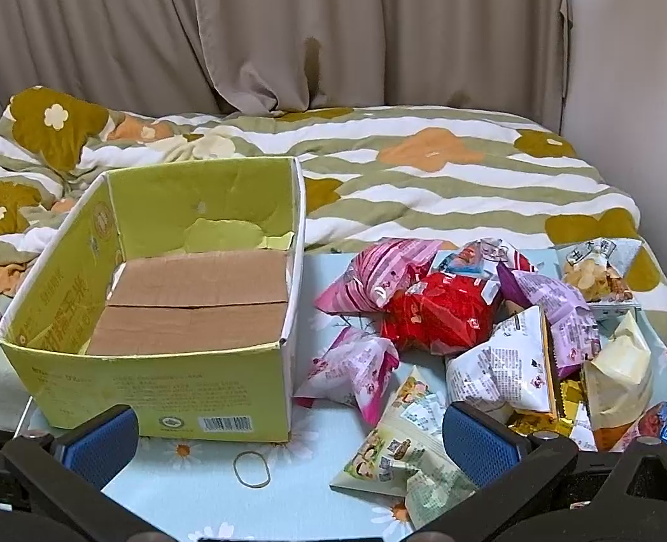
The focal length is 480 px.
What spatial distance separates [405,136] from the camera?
125.6 cm

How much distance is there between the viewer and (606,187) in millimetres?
1044

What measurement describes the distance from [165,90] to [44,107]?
1.622 feet

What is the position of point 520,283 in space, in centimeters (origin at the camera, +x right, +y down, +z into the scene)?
(17.7, 1.0, 42.3)

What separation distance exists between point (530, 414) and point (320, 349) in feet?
0.719

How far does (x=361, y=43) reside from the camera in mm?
1430

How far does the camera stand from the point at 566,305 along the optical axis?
15.54 inches

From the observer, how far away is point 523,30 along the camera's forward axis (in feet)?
4.586

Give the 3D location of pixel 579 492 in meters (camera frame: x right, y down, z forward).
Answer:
(0.056, 0.047, 0.087)

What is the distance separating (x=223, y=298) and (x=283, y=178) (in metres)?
0.157

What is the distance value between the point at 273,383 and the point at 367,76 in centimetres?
140.2

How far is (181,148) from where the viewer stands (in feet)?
3.980

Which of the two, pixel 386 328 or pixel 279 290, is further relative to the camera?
pixel 279 290

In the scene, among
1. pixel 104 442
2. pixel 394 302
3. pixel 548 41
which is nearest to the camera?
pixel 104 442

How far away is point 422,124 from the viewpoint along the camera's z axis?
1.281 m

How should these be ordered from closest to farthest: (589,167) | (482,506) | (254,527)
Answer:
(482,506), (254,527), (589,167)

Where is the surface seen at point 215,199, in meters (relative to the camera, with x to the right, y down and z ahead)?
(-0.143, -0.088, 0.563)

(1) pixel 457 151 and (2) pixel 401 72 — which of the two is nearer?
(1) pixel 457 151

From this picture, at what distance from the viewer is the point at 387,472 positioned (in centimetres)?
31.6

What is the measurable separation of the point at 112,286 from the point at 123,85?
4.197 feet

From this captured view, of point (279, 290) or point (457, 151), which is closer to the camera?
point (279, 290)

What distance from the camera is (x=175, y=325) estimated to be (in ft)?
1.609

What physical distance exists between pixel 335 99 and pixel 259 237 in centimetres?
108.2
